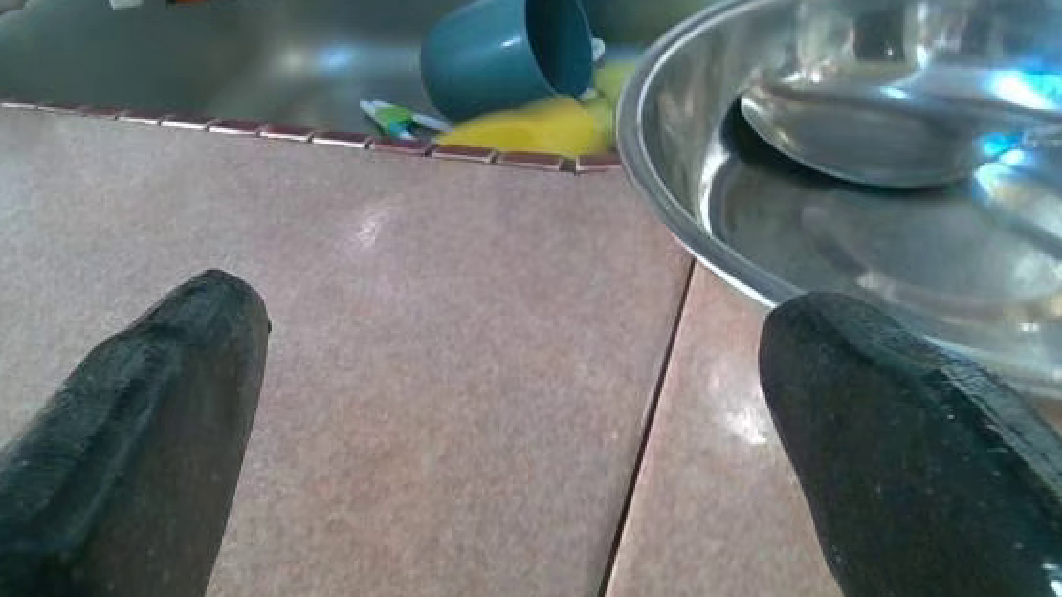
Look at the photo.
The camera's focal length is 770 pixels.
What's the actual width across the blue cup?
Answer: roughly 7.1 centimeters
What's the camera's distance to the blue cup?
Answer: roughly 44.5 centimeters
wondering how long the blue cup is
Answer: roughly 11.0 centimeters
